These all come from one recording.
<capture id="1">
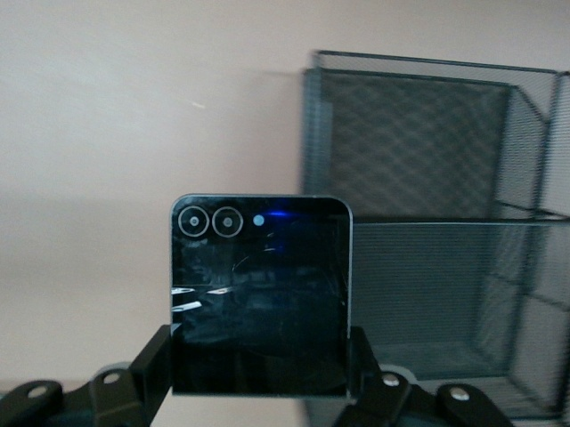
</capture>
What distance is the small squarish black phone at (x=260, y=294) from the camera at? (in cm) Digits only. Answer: 14.1
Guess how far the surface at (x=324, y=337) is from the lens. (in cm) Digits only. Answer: 14.1
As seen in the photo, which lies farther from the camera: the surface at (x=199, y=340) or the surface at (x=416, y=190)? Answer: surface at (x=416, y=190)
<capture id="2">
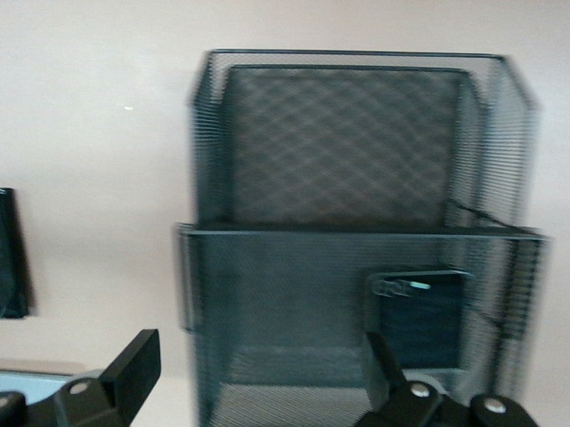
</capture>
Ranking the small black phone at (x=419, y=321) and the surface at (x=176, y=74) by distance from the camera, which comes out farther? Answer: surface at (x=176, y=74)
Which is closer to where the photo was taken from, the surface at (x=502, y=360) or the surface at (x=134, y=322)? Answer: surface at (x=502, y=360)
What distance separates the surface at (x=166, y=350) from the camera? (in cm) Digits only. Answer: 42.3
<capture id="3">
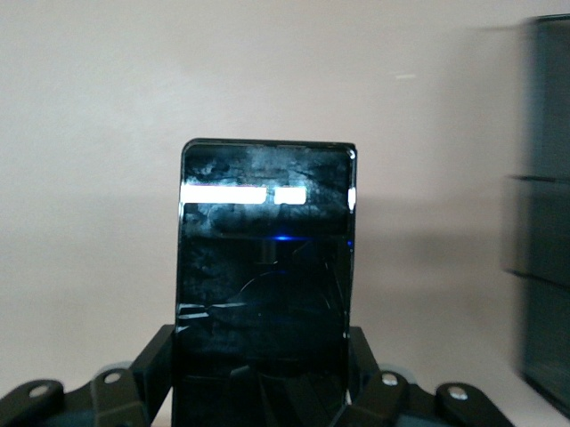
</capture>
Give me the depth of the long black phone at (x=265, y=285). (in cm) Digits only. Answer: 13.7
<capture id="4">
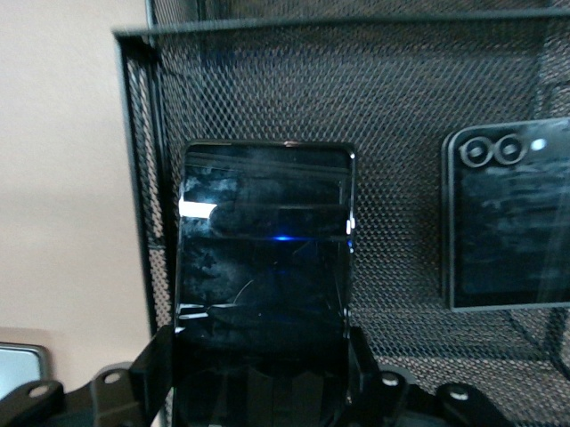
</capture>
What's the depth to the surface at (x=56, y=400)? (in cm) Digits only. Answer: 10.5
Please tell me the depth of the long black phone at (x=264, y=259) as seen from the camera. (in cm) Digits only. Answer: 13.7
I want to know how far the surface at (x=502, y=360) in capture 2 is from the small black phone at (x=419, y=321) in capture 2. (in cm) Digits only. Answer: 7.9
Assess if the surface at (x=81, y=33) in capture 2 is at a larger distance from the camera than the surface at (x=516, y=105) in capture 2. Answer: yep
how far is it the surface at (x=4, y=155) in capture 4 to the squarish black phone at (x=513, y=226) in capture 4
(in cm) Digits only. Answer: 38.9
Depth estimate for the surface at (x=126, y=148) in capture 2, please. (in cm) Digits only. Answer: 37.5
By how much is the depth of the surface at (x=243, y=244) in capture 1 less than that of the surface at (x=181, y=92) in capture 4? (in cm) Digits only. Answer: 2.8
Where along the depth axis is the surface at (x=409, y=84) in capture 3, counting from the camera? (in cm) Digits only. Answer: 29.6
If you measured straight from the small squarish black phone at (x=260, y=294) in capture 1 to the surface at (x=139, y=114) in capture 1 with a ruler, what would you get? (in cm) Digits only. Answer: 28.6
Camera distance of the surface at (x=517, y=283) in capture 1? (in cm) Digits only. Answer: 37.4
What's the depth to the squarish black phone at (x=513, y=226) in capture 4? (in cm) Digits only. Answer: 14.7
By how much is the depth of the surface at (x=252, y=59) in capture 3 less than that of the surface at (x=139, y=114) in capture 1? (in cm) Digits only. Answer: 5.8
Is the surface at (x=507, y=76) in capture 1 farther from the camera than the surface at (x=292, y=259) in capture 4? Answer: yep
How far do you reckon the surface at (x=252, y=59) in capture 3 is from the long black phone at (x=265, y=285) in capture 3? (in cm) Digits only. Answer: 22.5
